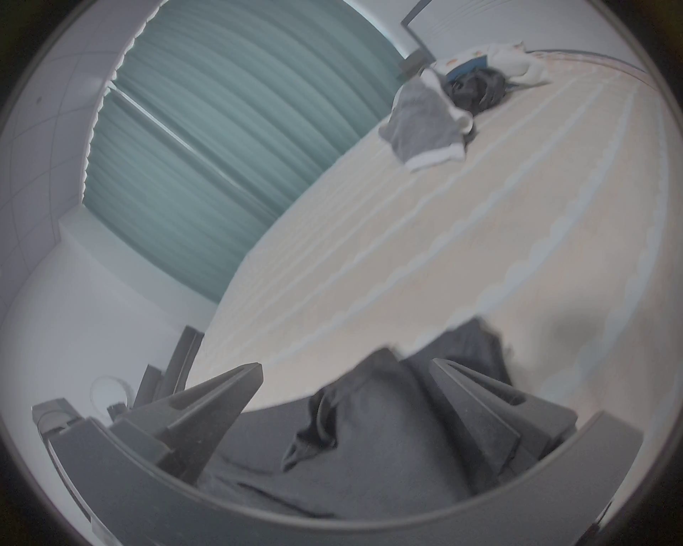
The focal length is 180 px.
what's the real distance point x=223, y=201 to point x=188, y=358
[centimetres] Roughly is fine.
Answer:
181 cm.
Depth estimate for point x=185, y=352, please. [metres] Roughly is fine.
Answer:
1.66 m.
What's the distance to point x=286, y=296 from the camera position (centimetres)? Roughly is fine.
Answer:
37 cm.
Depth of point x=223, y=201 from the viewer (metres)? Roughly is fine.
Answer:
1.44 m.
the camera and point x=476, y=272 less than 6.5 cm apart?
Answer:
No.
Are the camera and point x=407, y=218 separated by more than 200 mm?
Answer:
Yes.
